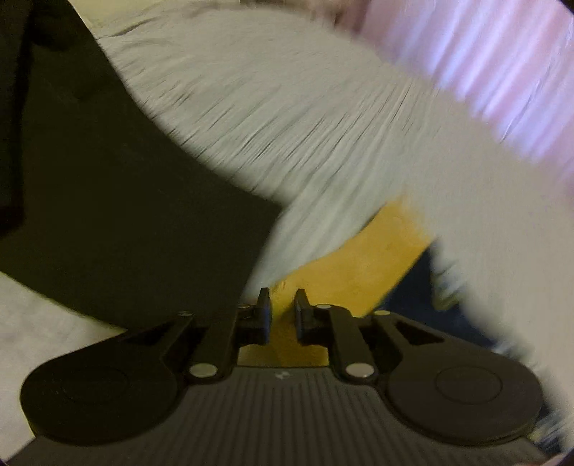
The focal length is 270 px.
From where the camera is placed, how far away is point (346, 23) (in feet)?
3.405

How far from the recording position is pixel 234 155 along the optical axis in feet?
0.793

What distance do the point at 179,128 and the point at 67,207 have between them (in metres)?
0.135

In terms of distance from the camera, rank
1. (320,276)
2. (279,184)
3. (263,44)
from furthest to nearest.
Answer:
1. (263,44)
2. (279,184)
3. (320,276)

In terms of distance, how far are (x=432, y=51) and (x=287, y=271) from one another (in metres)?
1.411

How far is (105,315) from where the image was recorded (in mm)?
143

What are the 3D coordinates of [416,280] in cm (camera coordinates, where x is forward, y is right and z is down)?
(21.5, 11.8, 4.2)

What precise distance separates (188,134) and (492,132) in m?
0.728

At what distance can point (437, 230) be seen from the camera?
10.06 inches

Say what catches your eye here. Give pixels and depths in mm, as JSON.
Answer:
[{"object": "grey bedspread", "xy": [287, 118], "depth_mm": 291}, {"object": "black cloth", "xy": [118, 214], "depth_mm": 176}, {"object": "navy printed garment", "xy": [426, 286], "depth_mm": 213}]

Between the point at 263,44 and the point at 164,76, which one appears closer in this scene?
the point at 164,76

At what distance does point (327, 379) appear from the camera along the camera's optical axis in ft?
0.198

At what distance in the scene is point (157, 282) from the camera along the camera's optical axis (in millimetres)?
165

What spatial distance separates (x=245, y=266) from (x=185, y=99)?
21.5cm

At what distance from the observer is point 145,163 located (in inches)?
8.04

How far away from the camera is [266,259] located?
0.195 meters

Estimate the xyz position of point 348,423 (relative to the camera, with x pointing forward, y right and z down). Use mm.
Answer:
(45, 14, 40)
